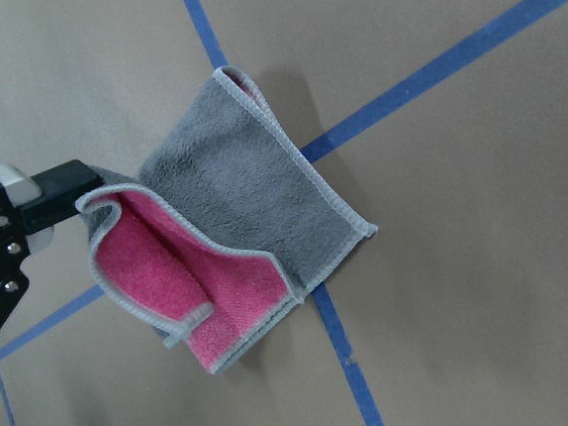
How far away does point [46, 373] sit from the point where this was shot? Answer in cm.

40.4 centimetres.

Of point [402, 43] and point [89, 26], which one is farther from the camera?

Point [89, 26].

Has point [230, 205] got more than 20 centimetres of space between it and the camera? Reply YES or NO.

YES.

What depth does the camera see point [523, 72] at? Answer in cm.

18.0 centimetres.

Camera distance of point [319, 41]? Answer in cm.

23.0 centimetres.

How far back from the lens is point [177, 83]? Answer in cm.

28.8 centimetres.

